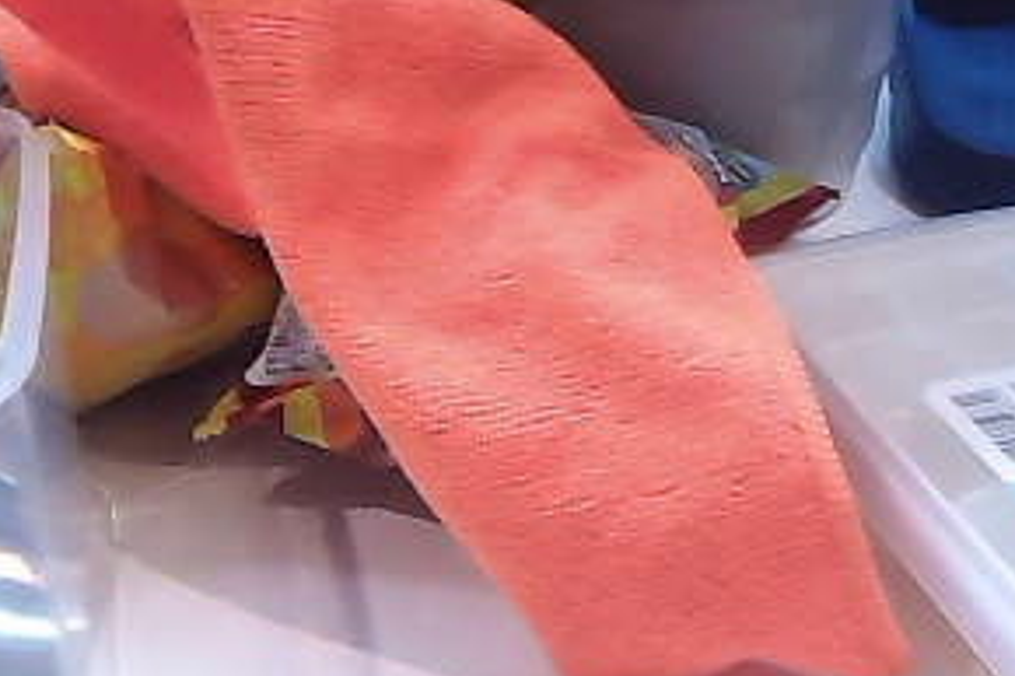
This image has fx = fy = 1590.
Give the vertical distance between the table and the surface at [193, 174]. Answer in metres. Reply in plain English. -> Its height is 0.084 metres.
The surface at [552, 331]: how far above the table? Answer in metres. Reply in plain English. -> It's 0.070 metres up.
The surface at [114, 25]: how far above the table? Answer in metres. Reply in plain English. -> Its height is 0.112 metres.
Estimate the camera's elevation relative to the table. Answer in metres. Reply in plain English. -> It's 0.239 metres up.
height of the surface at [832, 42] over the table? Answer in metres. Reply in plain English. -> It's 0.063 metres up.
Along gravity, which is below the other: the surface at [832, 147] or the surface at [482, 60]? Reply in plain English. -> The surface at [832, 147] is lower.
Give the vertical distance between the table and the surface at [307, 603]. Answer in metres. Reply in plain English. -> It's 0.000 metres up.
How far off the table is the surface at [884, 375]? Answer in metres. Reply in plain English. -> Its height is 0.033 metres.
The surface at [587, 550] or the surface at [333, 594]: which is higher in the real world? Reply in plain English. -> The surface at [587, 550] is higher.
